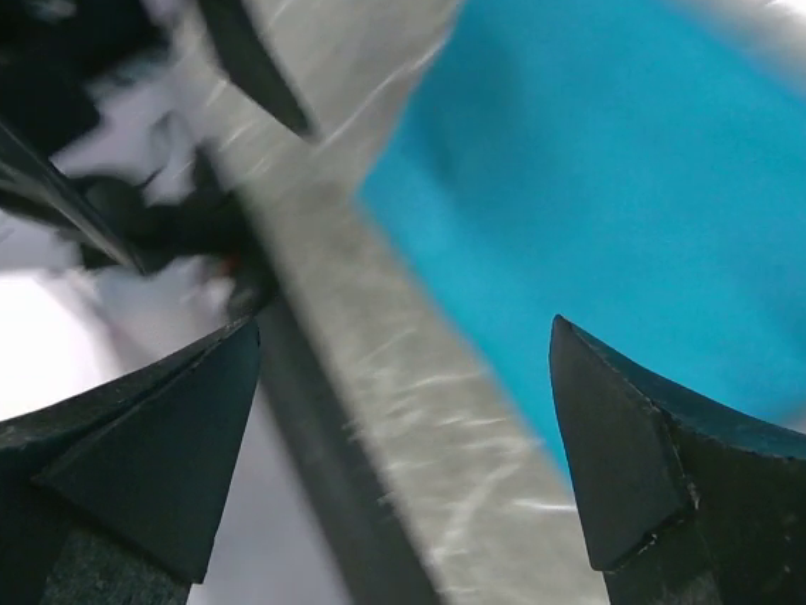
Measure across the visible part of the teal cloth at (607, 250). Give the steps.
Real span ≈ 20.5 cm
Edges: (511, 395), (739, 53)
Span in pixels = √((739 − 511)² + (395 − 53)²) = 411 px
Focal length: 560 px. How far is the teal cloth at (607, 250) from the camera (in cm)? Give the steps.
Distance = focal length × real span / span in pixels = 560 × 20.5 / 411 = 27.9 cm
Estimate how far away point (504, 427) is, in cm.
33.1
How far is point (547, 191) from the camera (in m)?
0.29
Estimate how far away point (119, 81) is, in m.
0.26
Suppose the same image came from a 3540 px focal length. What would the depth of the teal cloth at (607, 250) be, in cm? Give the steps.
Distance = focal length × real span / span in pixels = 3540 × 20.5 / 411 = 176.6 cm
